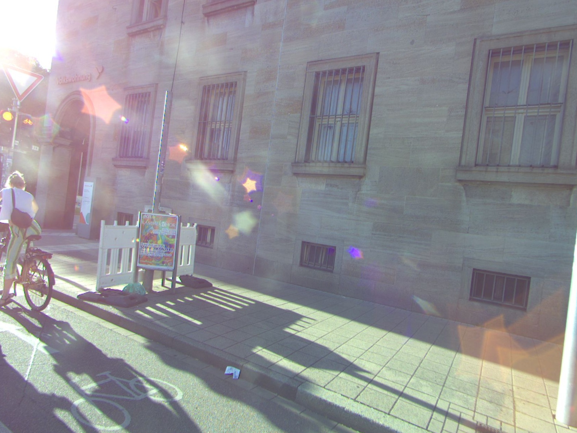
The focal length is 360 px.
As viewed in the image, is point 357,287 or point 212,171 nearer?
point 357,287

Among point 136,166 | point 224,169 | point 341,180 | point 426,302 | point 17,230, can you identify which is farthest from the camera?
point 136,166

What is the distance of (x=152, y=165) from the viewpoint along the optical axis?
1052cm

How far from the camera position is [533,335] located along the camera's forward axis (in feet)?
18.1

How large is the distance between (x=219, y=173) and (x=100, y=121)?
18.9 ft

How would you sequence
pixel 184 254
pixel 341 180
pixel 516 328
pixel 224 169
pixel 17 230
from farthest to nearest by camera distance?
pixel 224 169 → pixel 341 180 → pixel 184 254 → pixel 516 328 → pixel 17 230

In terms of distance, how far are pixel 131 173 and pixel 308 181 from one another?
623cm

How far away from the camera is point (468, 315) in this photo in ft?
19.8

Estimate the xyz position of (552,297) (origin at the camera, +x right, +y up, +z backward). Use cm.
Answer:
(406, -119, -548)

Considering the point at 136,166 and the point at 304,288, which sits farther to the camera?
the point at 136,166

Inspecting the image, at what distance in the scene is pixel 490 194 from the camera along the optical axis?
237 inches

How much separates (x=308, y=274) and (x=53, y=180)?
11.5 meters

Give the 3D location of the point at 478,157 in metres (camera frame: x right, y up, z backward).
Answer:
(3.34, 0.99, -6.32)

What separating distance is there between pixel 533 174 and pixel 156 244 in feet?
19.9

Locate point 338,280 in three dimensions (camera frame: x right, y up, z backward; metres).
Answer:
(1.01, -1.26, -7.25)

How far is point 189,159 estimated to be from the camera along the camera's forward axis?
960 cm

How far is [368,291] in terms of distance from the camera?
6.90 meters

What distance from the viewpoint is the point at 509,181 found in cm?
581

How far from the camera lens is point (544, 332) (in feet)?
18.0

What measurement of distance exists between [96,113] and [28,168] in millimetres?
31139

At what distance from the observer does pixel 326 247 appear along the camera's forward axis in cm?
754

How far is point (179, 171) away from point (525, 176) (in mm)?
8055
